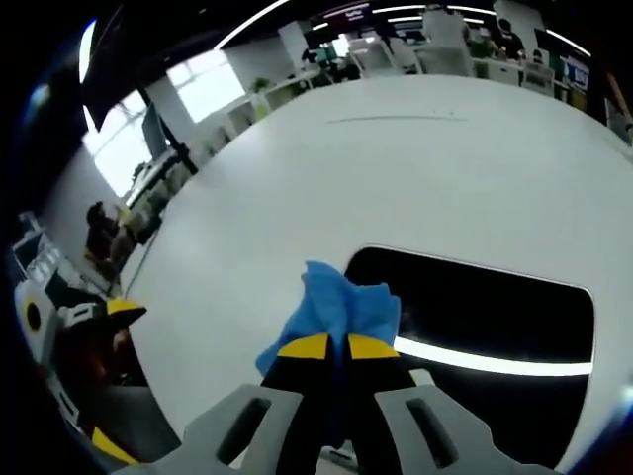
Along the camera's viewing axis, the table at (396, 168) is 0.23 m out.
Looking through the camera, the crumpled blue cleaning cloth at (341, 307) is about 0.12 m away.
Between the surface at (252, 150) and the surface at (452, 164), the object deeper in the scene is the surface at (252, 150).
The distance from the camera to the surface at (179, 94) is 2.74 m.
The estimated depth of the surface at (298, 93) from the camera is 3.35 m.
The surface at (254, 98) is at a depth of 2.82 m.
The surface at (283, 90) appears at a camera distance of 3.05 m.
